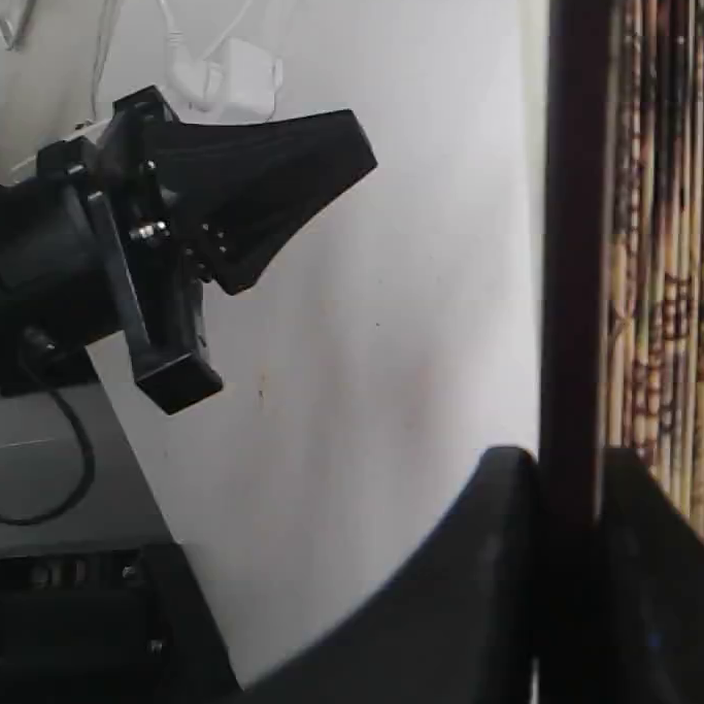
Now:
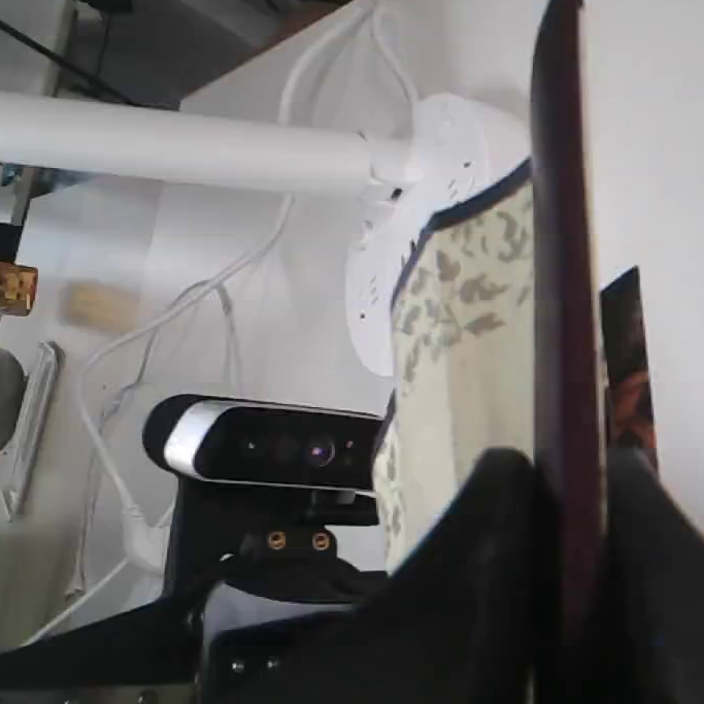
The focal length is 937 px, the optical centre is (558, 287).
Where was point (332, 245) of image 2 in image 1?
out of view
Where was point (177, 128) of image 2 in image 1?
out of view
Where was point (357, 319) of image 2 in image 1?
out of view
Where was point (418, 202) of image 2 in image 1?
out of view
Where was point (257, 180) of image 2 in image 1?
out of view
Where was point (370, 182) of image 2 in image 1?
out of view
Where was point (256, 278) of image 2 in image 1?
out of view
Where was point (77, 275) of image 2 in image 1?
out of view
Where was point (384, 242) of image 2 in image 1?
out of view
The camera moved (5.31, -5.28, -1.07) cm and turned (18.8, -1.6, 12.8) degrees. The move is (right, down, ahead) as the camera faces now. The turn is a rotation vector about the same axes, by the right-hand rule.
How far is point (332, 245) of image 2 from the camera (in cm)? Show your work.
Same point in image 1: out of view, so can't triangulate
Depth by eye ~ 61.0 cm
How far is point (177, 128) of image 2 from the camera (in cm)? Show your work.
Same point in image 1: out of view, so can't triangulate
Depth by eye ~ 38.0 cm
